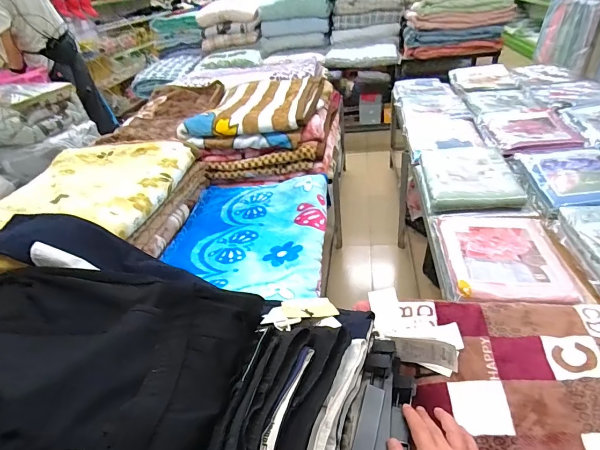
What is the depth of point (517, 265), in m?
0.93
